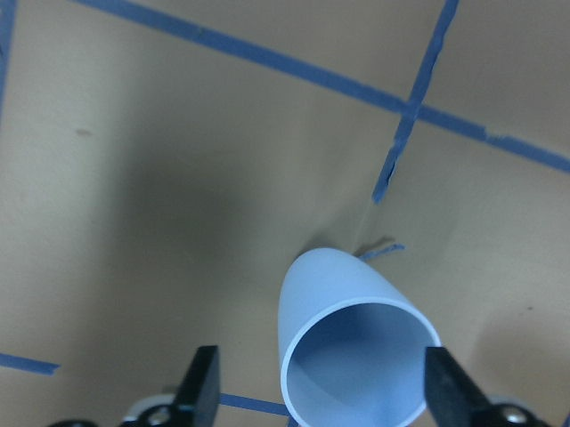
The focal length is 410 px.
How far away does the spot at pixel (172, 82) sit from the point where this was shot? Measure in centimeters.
27.7
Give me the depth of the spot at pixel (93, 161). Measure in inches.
11.2
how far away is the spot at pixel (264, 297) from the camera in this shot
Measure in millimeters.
326
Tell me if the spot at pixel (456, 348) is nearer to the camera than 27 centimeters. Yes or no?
No.
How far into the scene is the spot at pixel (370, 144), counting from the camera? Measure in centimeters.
30.5
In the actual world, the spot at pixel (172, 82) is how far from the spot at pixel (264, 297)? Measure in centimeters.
17.3
